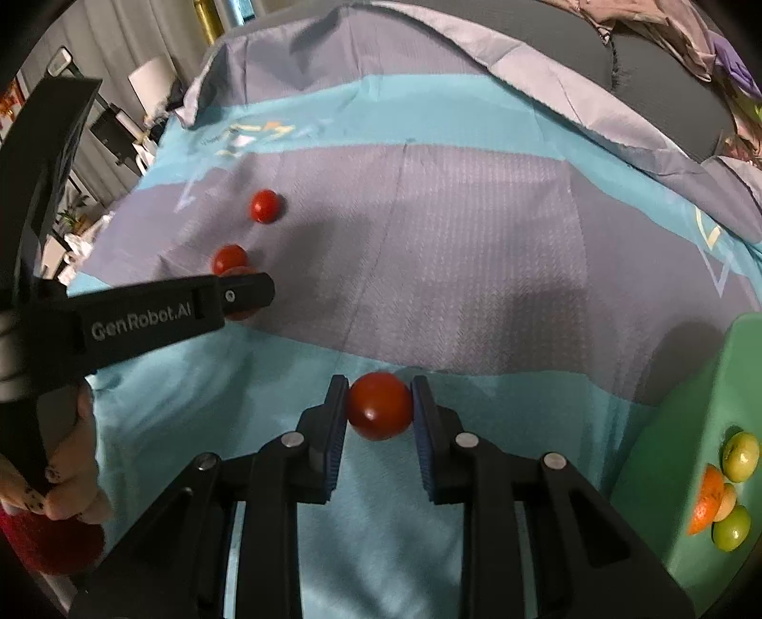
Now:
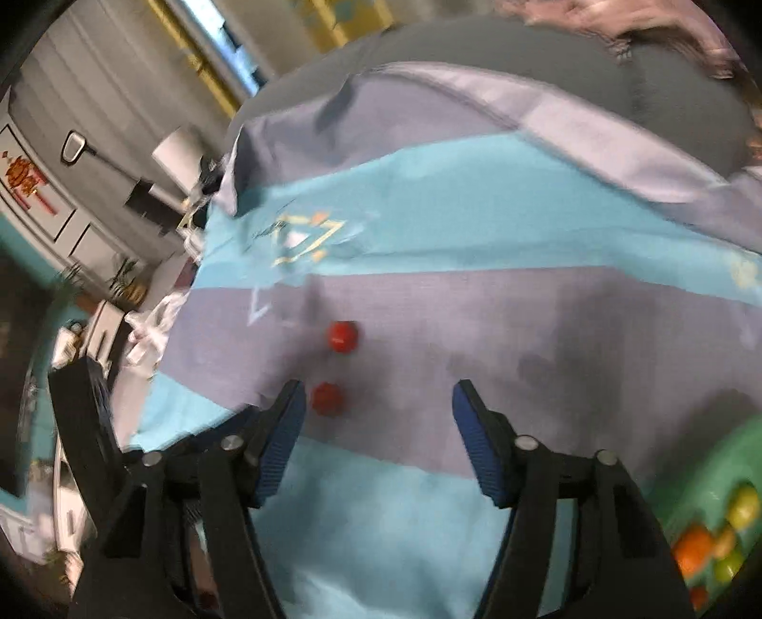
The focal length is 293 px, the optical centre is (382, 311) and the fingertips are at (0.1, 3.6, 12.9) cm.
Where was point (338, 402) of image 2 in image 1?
[243, 265]
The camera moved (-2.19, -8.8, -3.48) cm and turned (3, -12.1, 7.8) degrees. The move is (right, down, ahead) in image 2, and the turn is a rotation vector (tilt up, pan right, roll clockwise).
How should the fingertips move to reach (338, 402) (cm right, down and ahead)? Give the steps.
Match in image 1: (243, 265)
Lens distortion: small
Corrected for the turn = (243, 265) rotated by (-3, 12.1, -7.8) degrees = (310, 297)
Disparity in y = 297 - 402 = -105 px
Pixels from centre = 297 - 311 = -14 px
Depth = (focal length * move down - pixels from centre * move ahead) / disparity = (293 * (-8.8) - (-14) * (-3.48)) / (-105) = (-2578.4 - 48.72) / (-105) = -2627.12 / (-105) = 25.0 cm
Right of the camera ≈ -3.9 cm
Down from the camera ≈ 8.1 cm
Offset = (right, down, depth) - fingertips = (-3.9, 8.1, 25.0) - (0.1, 3.6, 12.9) = (-4.0, 4.5, 12.1) cm
Between the fingers? no
